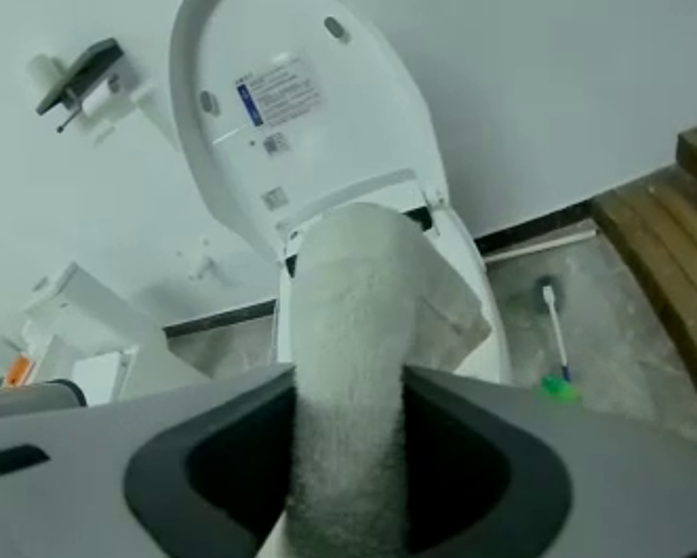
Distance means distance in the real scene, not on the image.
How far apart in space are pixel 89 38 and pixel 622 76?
1.332 metres

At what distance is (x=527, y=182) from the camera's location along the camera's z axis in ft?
2.623

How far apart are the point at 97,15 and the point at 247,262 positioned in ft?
2.812

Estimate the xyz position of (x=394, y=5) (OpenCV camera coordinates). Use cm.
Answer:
(9.3, -52.9, 47.1)

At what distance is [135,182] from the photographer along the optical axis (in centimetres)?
82.7

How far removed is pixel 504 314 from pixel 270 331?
2.907 feet

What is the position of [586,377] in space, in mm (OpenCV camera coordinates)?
(584, 270, 690)

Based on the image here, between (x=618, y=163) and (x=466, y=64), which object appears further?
(x=618, y=163)

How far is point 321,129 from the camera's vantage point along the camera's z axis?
1.683ft

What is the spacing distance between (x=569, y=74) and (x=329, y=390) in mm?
861

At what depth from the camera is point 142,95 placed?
620mm

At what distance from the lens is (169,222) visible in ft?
3.136

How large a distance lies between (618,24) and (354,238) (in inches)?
35.00

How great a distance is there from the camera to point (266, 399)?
0.084m

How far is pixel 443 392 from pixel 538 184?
3.071ft

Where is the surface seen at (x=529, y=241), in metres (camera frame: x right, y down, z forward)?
(0.594, -0.107, 0.954)

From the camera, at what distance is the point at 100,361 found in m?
0.935

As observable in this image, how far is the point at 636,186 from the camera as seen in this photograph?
753mm

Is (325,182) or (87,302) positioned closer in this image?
(325,182)

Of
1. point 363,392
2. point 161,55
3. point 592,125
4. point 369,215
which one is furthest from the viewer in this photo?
point 592,125

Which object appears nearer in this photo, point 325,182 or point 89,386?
point 325,182

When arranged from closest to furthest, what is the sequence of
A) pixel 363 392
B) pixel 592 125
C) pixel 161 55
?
pixel 363 392 → pixel 161 55 → pixel 592 125

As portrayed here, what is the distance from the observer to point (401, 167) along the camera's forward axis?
1.789ft
